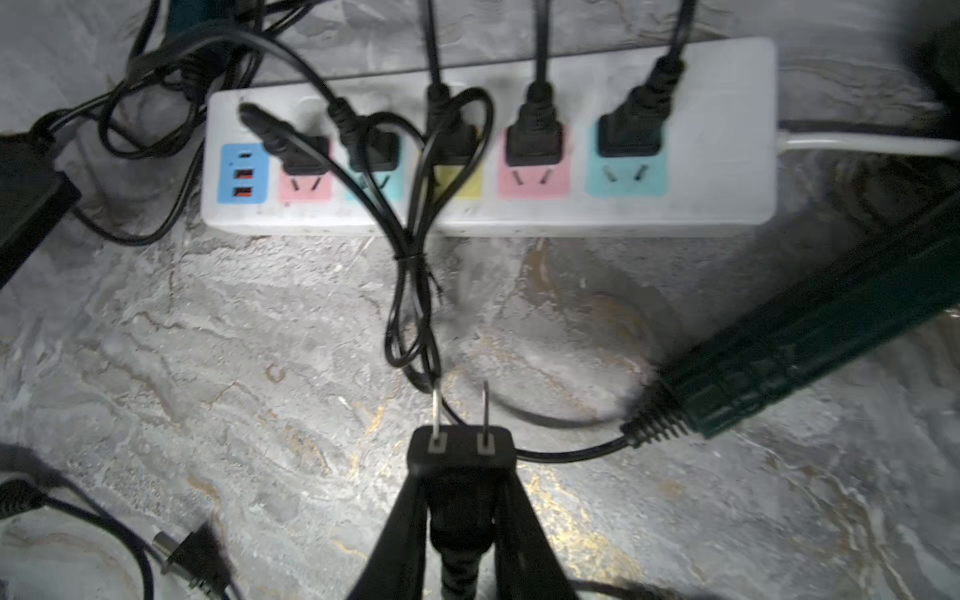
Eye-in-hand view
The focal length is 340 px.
Relative to the black plug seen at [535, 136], tell me if the power strip is right or left in the image.
Answer: Right
Is the black plug narrow enough relative to a 0.041m gripper opening? Yes or no?
Answer: Yes
